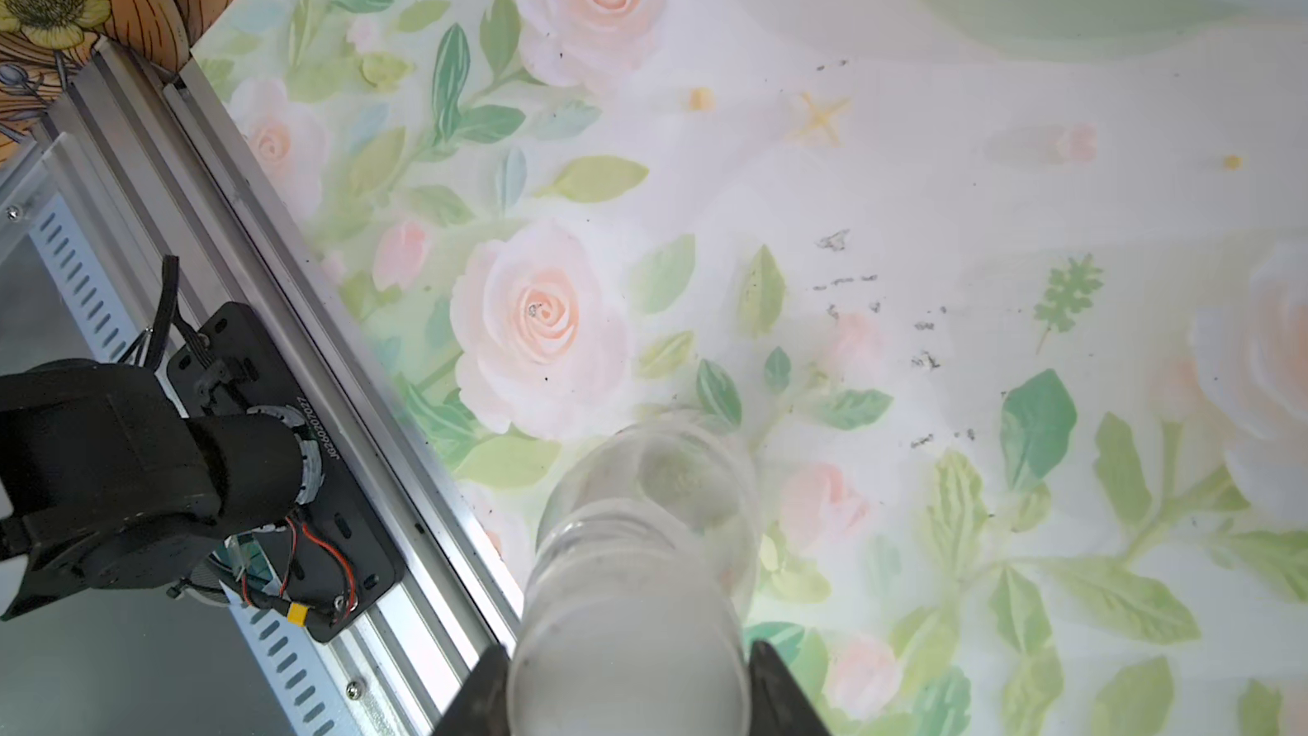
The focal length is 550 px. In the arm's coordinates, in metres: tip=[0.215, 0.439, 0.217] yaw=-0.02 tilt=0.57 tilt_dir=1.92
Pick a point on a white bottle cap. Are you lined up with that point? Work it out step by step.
White bottle cap: pixel (625, 714)
Where the gripper would land: (630, 665)
Offset right in the image ≈ 0.002 m
Offset up in the image ≈ -0.003 m
Image right, in the arm's axes = (cos(yaw), sin(yaw)) = (cos(-0.02), sin(-0.02)) = (1.000, -0.020)
Image up, in the arm's axes = (-sin(yaw), cos(yaw)) = (0.020, 1.000)
Move = offset right * image right + offset up * image up = 0.002 * (1.000, -0.020) + (-0.003) * (0.020, 1.000) = (0.002, -0.003) m
Target = tip + move = (0.215, 0.439) + (0.002, -0.003) = (0.217, 0.436) m
Distance to move = sqrt(0.002^2 + (-0.003)^2) = 0.004 m
Lined up (within 0.02 m)? 0.004 < 0.02, so yes
